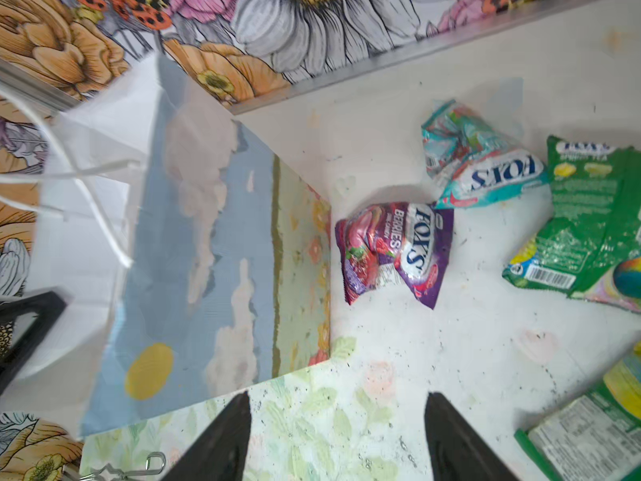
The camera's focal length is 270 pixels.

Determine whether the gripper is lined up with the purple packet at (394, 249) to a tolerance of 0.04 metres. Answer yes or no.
no

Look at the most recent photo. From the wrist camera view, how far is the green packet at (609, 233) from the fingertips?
Estimated at 0.270 metres.

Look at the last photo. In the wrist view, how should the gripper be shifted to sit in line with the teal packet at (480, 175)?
Slide 0.140 metres right and 0.036 metres up.

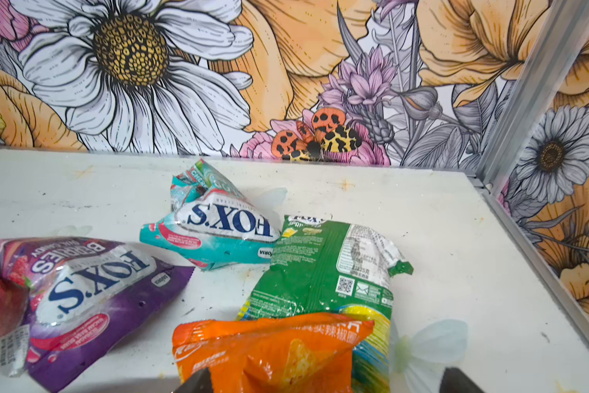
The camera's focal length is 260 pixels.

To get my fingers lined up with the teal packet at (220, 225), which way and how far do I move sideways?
Just about 0.089 metres left.

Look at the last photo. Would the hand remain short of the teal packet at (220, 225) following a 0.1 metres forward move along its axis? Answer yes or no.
yes

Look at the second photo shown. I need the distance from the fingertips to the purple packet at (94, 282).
Around 0.182 metres, I'd say.

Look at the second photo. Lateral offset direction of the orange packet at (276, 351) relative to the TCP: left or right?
I'm going with left.

